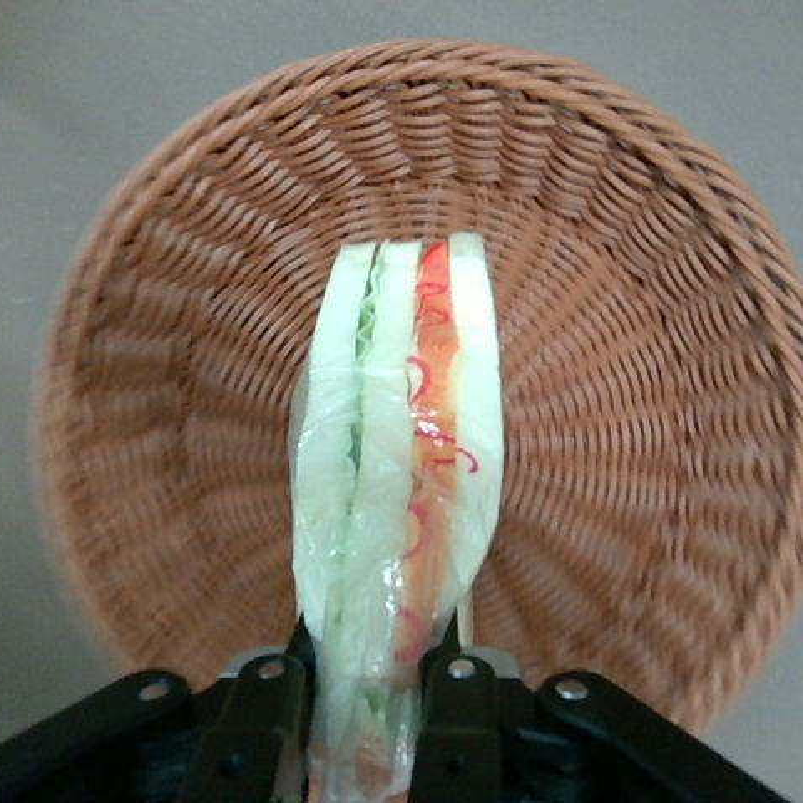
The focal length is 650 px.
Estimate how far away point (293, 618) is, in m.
0.289
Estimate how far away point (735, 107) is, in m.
0.271
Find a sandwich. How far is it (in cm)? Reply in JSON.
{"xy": [398, 485], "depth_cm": 14.4}
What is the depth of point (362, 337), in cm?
15.9
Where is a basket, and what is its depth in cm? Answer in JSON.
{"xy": [648, 420], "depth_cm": 27.1}
